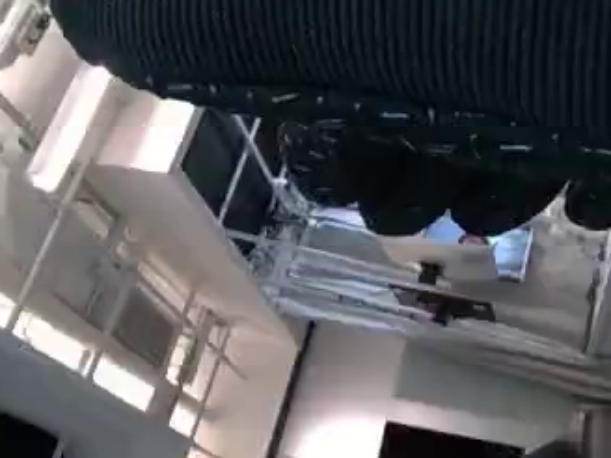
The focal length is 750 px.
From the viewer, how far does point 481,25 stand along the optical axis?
0.09 meters

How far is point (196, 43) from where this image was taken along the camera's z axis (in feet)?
0.32

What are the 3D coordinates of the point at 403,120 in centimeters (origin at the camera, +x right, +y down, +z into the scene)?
(1.2, -1.4, 9.5)

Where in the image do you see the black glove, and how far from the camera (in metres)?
(556, 26), 0.083 metres

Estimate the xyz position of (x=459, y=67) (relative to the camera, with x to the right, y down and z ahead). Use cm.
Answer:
(1.8, -1.9, 8.9)

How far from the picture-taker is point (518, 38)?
8.6 cm

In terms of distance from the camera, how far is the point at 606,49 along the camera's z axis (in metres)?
0.08

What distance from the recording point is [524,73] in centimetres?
8.6

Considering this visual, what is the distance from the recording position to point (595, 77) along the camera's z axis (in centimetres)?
8.3

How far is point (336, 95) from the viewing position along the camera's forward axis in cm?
9.7

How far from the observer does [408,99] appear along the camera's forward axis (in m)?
0.09
